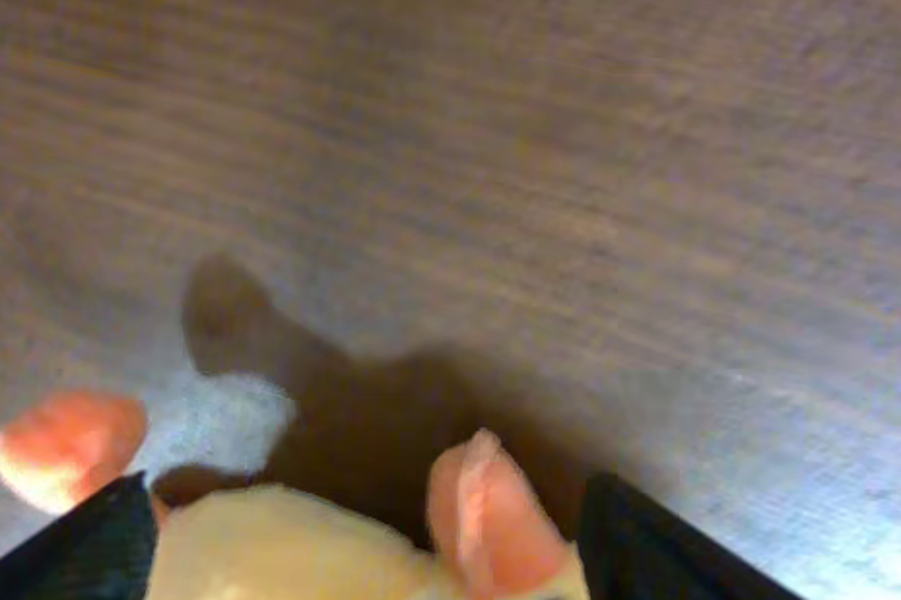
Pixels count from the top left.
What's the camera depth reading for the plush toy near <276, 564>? 130 mm
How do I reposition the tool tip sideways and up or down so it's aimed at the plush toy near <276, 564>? left 19 mm, down 37 mm
